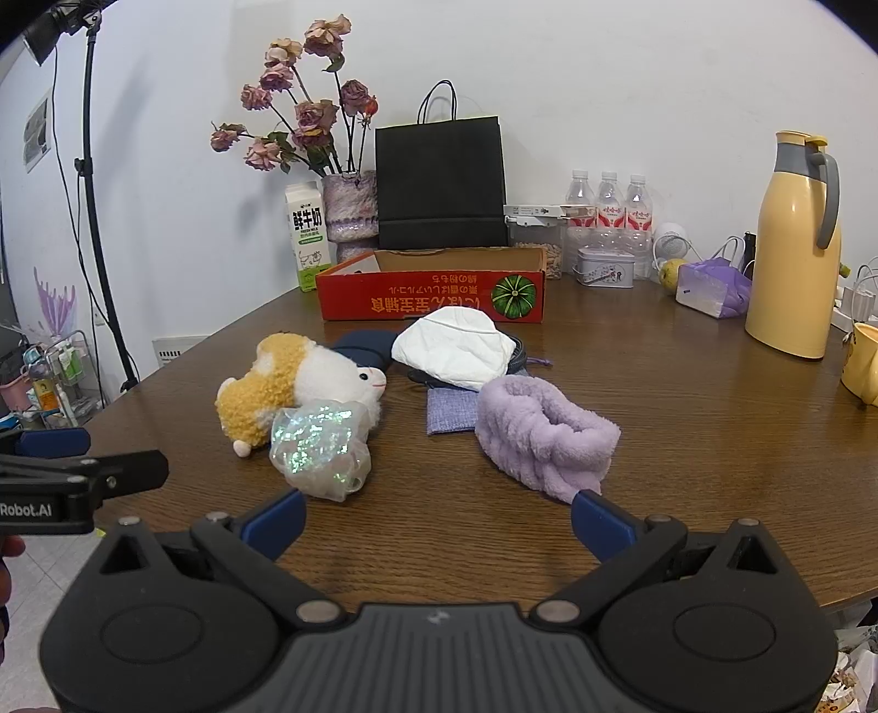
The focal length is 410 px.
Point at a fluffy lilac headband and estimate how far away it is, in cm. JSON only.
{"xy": [556, 446], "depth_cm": 21.1}
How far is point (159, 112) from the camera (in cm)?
78.7
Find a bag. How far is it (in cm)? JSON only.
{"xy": [440, 174], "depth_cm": 69.1}
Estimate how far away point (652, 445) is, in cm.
27.5
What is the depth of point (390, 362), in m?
0.413
